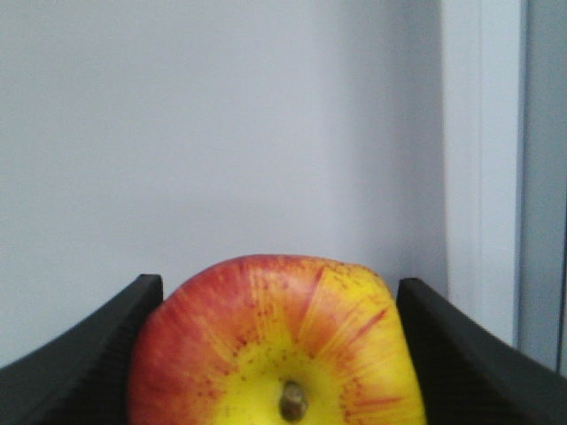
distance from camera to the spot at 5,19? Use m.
0.175 m.
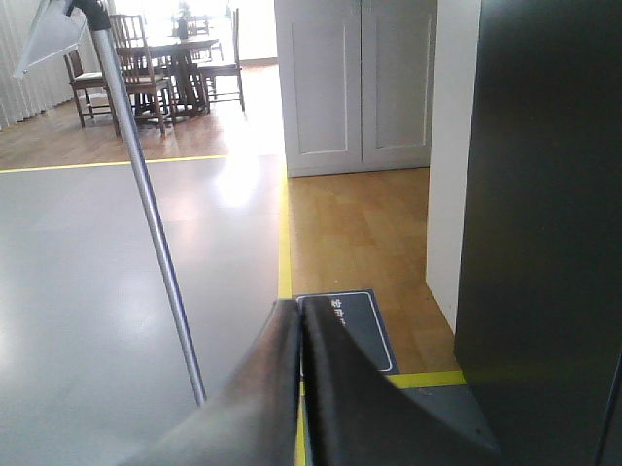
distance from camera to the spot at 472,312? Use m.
1.191 m.
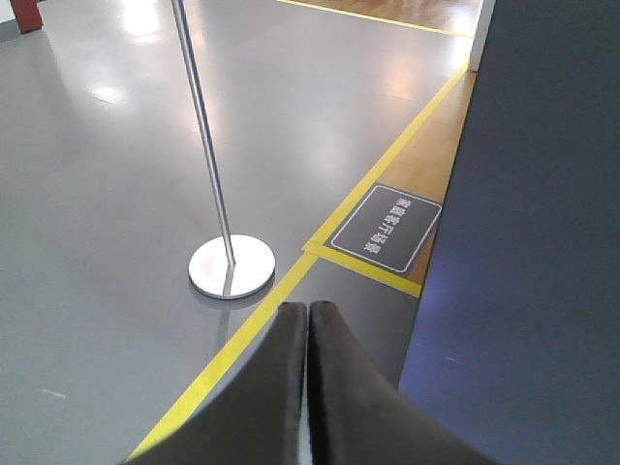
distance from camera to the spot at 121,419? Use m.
1.202 m.
